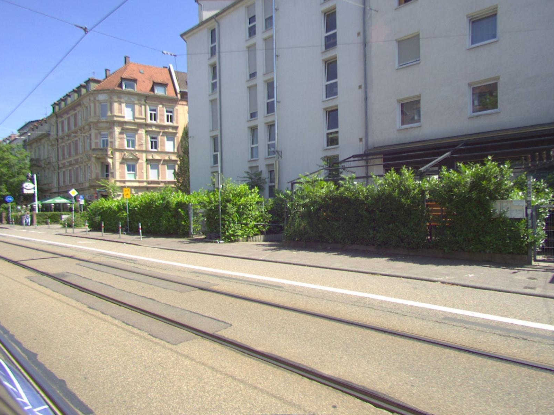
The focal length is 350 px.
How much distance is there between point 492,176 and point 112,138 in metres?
42.6

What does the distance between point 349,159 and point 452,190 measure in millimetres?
9178

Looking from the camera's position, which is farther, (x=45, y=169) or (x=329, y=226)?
(x=45, y=169)

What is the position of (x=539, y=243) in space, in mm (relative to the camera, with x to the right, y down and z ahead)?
(6240, 827, 8030)

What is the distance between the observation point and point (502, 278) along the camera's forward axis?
24.1 ft

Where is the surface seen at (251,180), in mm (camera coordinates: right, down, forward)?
(-1582, -1694, 22204)

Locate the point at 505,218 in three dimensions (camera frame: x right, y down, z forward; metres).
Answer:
(5.77, 0.27, 8.56)

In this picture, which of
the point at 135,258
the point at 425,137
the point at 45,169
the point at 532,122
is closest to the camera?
the point at 135,258

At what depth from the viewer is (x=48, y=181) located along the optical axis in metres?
55.4

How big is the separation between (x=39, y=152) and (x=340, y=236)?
6377 centimetres

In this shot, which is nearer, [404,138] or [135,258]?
[135,258]

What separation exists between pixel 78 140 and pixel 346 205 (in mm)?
45218

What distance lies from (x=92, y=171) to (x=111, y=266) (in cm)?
3736

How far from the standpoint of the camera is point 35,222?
34.6 metres

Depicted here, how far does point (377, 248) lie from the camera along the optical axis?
1099cm

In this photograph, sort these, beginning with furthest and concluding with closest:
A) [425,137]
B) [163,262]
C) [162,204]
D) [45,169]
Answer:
[45,169], [162,204], [425,137], [163,262]

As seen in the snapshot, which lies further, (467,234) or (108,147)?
(108,147)

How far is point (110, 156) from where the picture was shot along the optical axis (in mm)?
42011

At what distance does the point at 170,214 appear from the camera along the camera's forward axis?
64.0ft

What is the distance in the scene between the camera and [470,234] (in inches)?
356

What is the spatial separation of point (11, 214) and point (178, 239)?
41.4m

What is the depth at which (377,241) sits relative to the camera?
433 inches

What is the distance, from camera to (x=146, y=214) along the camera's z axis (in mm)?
21064
